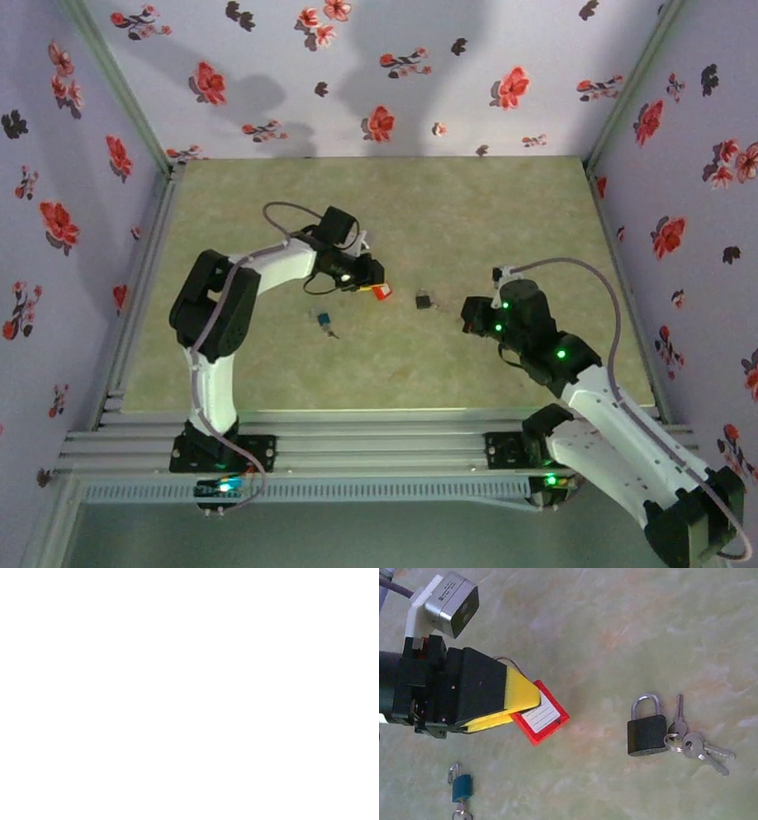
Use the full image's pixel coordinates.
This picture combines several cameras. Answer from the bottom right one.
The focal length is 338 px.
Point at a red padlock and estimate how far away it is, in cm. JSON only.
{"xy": [544, 713], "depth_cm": 29.1}
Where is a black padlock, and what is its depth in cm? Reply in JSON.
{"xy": [646, 734], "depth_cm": 26.4}
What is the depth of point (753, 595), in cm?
26.8
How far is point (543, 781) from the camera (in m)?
0.318
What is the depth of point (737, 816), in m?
0.222
